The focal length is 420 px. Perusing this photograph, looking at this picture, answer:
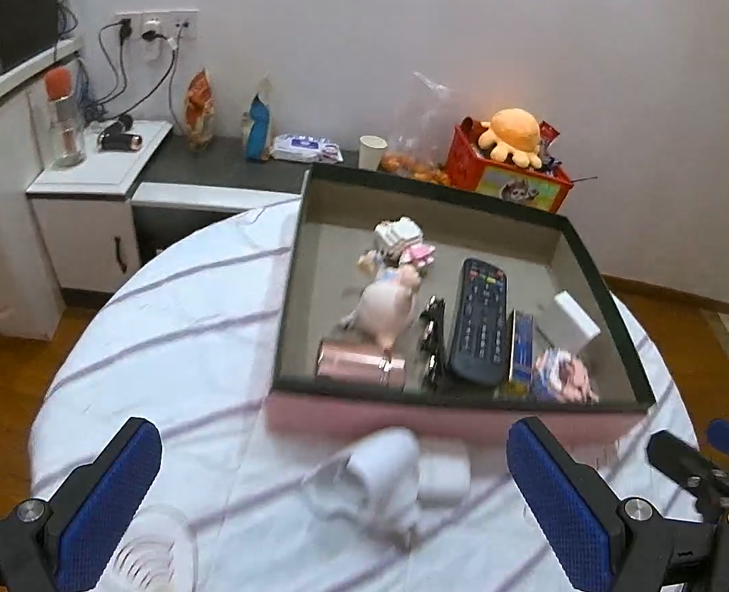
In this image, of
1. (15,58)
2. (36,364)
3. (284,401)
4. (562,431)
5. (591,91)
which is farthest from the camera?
(591,91)

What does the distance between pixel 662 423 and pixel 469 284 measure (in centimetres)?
24.1

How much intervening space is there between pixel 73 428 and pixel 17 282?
2.963 ft

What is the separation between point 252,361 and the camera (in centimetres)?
27.9

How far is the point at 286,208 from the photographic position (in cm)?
41.0

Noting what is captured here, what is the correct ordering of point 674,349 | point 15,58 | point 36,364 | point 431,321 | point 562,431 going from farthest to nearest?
point 674,349 > point 36,364 > point 15,58 > point 431,321 > point 562,431

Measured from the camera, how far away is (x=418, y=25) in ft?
3.108

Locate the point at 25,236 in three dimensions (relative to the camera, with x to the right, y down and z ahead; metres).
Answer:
(-0.850, -0.155, 0.792)

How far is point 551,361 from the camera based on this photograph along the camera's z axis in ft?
1.004

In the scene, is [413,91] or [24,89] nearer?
[24,89]

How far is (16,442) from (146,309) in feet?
3.049

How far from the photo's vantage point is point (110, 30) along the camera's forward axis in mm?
832

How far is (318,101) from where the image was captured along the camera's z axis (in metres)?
1.090

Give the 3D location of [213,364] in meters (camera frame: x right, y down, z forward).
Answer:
(-0.102, 0.047, 0.269)

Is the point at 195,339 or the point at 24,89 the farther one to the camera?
the point at 24,89

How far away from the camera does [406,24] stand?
94.7cm

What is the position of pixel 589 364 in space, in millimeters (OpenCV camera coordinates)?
(209, 62, 343)

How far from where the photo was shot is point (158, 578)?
0.537ft

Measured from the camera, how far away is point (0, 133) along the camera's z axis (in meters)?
0.606

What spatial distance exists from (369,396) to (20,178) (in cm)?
102.3

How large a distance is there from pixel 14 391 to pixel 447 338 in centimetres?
116.4

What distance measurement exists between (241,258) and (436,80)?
3.194 feet

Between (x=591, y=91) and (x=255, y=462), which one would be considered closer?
(x=255, y=462)
